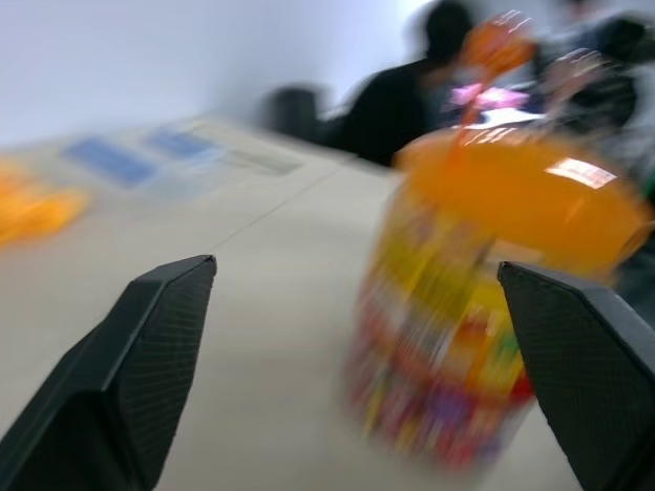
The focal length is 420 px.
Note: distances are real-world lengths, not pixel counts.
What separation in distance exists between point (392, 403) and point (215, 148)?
564mm

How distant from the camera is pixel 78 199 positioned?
0.46 metres

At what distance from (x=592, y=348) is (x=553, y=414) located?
0.062ft

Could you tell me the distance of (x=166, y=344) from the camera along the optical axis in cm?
7.1

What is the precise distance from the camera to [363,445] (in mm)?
283

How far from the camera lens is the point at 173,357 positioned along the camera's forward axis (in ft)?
0.24

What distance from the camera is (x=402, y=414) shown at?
0.28m

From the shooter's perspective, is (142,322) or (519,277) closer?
(142,322)

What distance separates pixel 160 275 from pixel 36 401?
2.9cm

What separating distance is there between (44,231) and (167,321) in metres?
0.41

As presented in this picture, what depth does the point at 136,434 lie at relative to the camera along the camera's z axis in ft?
0.20

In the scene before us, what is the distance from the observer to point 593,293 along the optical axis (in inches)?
2.88

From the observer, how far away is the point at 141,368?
63 millimetres

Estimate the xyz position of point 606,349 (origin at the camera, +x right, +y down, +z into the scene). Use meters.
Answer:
(0.044, 0.017, 0.065)

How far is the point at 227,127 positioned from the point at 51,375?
32.45 inches

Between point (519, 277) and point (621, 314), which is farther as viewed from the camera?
point (519, 277)

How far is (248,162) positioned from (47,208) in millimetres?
339

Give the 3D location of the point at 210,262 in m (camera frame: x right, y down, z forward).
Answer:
(-0.028, 0.004, 0.098)

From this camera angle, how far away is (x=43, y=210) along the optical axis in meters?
0.40

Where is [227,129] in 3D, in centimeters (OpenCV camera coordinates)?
(-19.8, -22.9, 81.3)
